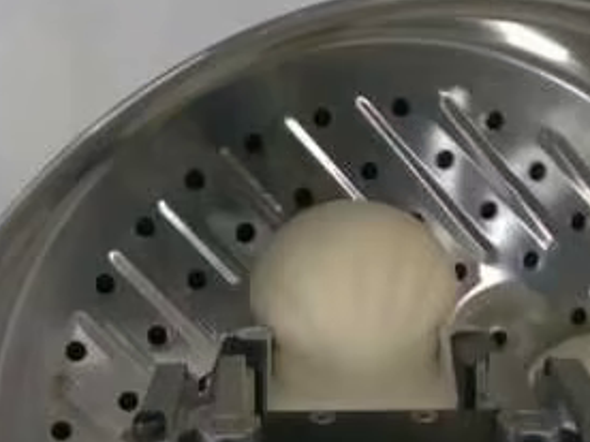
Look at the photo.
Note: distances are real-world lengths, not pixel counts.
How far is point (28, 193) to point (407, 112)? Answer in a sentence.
A straight line from point (28, 193) to point (407, 112) would be 13.4 cm long.
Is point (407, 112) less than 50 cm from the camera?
yes
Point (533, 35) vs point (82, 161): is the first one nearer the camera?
no
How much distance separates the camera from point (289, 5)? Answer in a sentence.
The estimated depth of point (289, 5) from the camera is 38.1 cm.
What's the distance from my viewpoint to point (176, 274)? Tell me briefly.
Measured from the camera, point (176, 274) is 24.1 cm away.
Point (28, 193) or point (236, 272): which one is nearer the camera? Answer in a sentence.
Between point (28, 193) and point (236, 272), the one more in the foreground is point (28, 193).
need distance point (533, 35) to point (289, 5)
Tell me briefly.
Between point (533, 35) and point (289, 5), the distance is 18.1 cm.
